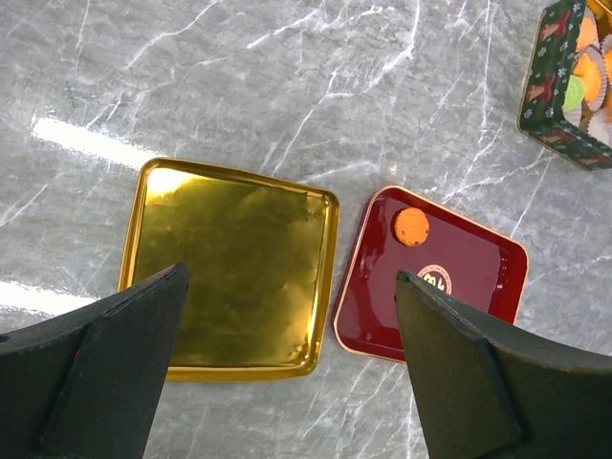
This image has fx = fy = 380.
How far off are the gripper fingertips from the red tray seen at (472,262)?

~35.1cm

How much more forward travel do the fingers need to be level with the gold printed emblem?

~14.7cm

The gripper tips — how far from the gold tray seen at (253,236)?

~18.8cm

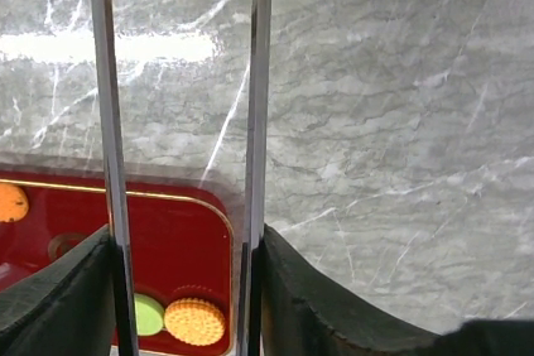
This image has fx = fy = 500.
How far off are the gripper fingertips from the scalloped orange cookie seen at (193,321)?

~25.3cm

